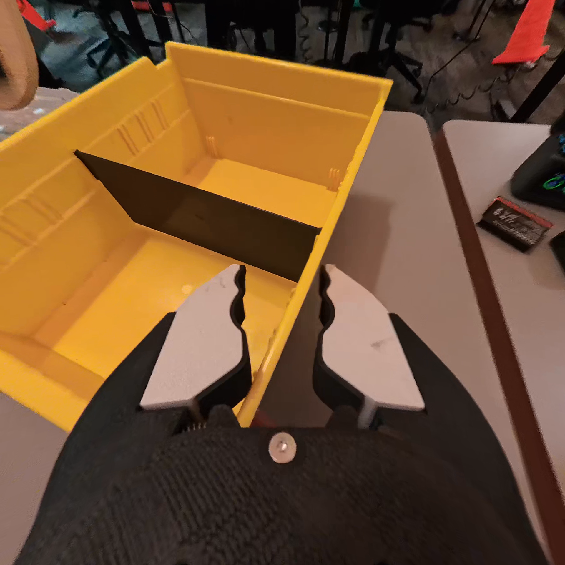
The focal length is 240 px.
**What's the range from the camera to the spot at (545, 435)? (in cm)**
16.4 centimetres.

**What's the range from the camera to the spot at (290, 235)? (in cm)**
16.2 centimetres.

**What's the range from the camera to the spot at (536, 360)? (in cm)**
18.8 centimetres.

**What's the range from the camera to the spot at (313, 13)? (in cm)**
250.5 centimetres.

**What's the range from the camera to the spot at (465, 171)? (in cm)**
29.7 centimetres.

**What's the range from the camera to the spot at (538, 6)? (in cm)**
176.2 centimetres.

